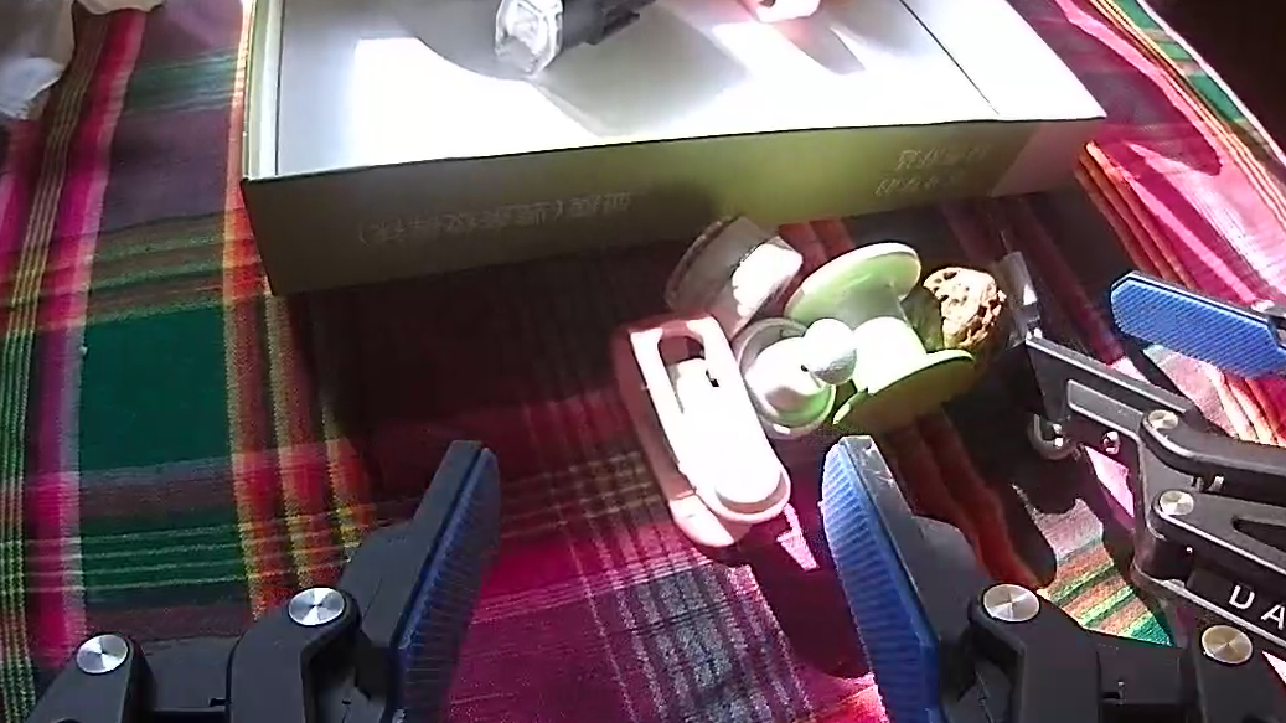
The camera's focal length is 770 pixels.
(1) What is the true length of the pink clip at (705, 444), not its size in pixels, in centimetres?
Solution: It's 4.4 centimetres long.
